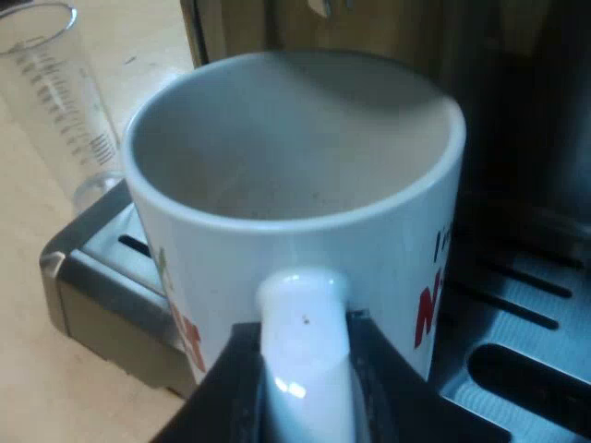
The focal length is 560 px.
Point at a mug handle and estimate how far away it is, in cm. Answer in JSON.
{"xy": [302, 300], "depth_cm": 10.4}
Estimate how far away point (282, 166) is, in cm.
17.6
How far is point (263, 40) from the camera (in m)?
0.249
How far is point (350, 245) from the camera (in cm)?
11.1
